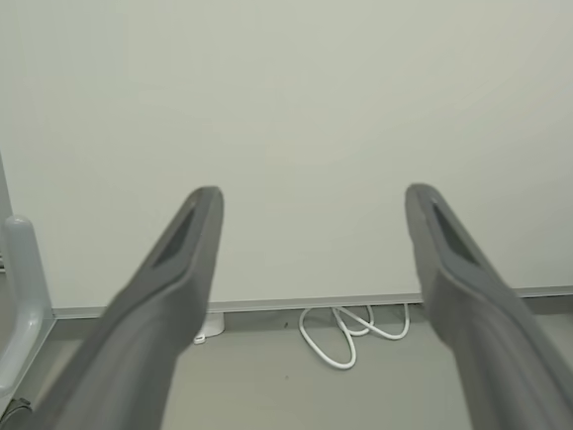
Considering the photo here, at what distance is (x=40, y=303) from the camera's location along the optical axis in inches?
30.87

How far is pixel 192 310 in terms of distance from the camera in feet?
0.287

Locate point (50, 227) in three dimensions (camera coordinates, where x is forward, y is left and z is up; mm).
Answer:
(738, 343, -16)

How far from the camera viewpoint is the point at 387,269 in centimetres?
79.9

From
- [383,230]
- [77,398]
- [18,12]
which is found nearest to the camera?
[77,398]

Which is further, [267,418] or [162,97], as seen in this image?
[267,418]

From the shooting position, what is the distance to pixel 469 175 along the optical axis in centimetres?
72.1

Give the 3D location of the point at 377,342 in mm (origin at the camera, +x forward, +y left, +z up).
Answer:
(839, -158, -216)

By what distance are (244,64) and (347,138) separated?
178 mm

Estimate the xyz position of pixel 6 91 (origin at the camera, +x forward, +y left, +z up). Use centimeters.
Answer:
(64.0, 36.5, 16.2)

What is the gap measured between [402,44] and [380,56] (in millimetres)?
34

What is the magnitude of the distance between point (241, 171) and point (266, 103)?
0.109 metres

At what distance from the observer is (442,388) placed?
0.752 m

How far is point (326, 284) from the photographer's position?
808 millimetres

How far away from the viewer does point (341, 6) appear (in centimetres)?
59.7

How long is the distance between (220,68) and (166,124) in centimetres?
10.8

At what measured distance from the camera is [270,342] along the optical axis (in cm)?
84.7

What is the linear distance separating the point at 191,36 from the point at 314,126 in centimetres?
20.3

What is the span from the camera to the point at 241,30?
0.608 m

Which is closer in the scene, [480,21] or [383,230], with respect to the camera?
[480,21]

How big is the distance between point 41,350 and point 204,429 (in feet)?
1.057

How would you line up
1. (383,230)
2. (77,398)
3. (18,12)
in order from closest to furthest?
(77,398) < (18,12) < (383,230)
